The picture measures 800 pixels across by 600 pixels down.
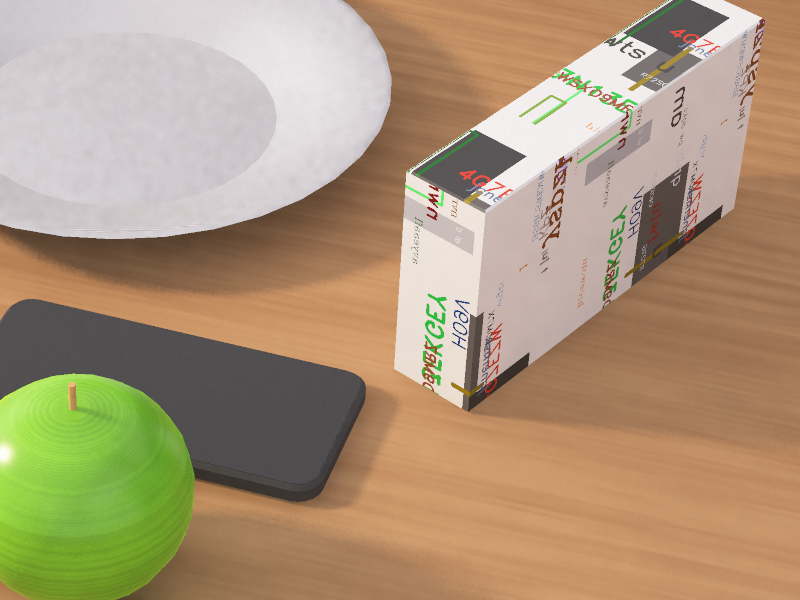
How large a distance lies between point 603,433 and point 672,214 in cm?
11.3

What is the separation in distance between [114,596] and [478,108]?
34.6 cm

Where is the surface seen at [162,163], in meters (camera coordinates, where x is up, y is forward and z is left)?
(0.057, 1.036, 0.099)

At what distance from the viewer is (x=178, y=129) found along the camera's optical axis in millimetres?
1056

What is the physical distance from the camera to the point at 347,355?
0.951 metres

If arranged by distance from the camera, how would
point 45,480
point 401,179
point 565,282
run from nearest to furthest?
point 45,480 → point 565,282 → point 401,179

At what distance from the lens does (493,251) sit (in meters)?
0.887

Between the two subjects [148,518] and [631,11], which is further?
[631,11]

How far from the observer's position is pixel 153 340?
3.083ft

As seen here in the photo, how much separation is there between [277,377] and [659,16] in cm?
20.9

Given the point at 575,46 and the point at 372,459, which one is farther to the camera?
the point at 575,46

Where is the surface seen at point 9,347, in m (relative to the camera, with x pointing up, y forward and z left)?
(-0.018, 0.932, 0.146)

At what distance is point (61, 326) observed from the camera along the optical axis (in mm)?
944

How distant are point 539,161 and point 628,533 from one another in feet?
0.449

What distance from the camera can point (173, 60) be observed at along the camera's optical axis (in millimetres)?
1097

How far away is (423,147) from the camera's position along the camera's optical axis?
3.482 feet

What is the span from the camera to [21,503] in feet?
2.612
